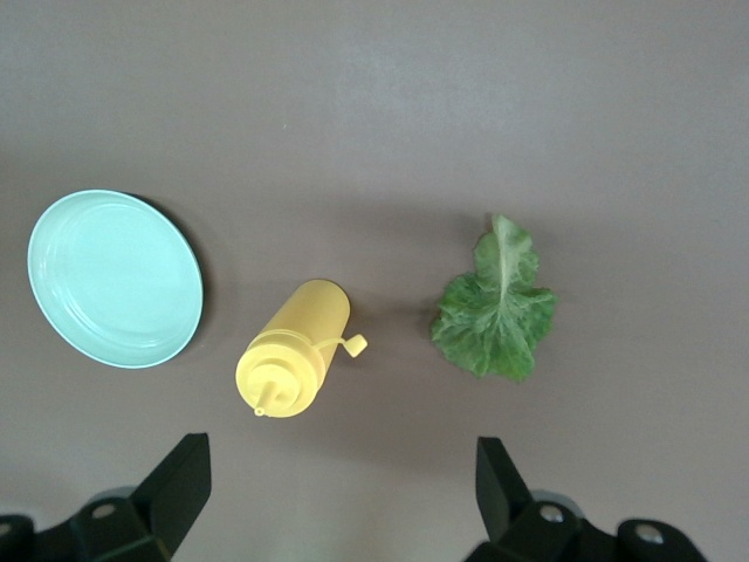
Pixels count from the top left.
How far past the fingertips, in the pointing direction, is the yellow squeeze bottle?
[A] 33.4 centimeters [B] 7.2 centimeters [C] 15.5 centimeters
[C] 15.5 centimeters
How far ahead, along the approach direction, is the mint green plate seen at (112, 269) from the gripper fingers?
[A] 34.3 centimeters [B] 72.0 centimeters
[A] 34.3 centimeters
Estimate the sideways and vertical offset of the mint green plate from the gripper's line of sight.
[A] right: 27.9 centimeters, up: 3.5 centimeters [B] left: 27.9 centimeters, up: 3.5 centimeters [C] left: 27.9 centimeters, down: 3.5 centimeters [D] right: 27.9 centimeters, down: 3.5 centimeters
[B] left: 27.9 centimeters, up: 3.5 centimeters
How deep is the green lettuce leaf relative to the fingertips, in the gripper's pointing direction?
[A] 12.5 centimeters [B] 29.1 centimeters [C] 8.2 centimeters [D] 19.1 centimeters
[B] 29.1 centimeters
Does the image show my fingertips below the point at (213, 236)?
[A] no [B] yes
[B] yes
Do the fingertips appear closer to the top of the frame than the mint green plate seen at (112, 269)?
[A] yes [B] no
[B] no
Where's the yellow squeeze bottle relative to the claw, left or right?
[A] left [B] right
[A] left
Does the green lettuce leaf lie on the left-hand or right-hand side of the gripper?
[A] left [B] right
[B] right
